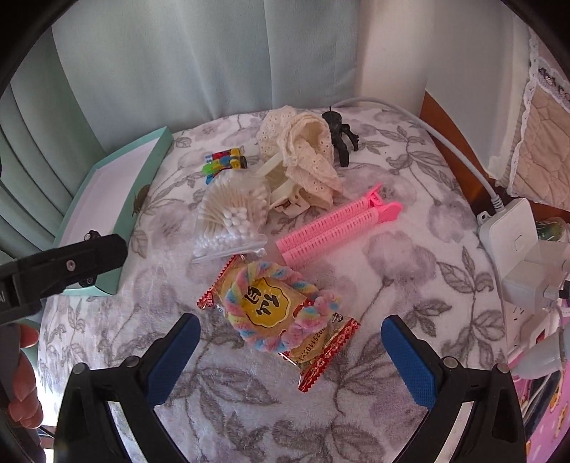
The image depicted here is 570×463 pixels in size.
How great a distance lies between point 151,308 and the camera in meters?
0.172

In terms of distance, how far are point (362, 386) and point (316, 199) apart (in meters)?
0.149

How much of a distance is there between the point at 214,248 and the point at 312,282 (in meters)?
0.080

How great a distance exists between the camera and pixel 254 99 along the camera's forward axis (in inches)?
11.36

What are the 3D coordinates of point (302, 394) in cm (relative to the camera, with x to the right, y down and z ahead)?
(1.0, 9.7, 12.6)

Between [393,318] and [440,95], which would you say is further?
[440,95]

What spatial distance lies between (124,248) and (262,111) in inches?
12.01

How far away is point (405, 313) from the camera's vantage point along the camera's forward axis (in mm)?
141

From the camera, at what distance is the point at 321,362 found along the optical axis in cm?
12.4

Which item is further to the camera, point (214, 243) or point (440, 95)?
point (440, 95)

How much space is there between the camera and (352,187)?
0.204 metres

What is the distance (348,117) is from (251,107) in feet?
0.516

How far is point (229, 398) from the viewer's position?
12.9 centimetres

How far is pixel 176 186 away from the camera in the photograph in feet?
0.822

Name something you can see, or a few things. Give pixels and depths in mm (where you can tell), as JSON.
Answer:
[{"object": "white power strip", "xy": [513, 228]}, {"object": "floral cloth", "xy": [392, 256], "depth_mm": 164}, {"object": "snack", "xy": [274, 310], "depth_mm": 132}]

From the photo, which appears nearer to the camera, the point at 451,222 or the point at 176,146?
the point at 451,222

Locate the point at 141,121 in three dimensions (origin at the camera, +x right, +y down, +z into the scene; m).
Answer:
(-0.278, -0.244, 0.290)

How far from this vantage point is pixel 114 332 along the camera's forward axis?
0.164 meters
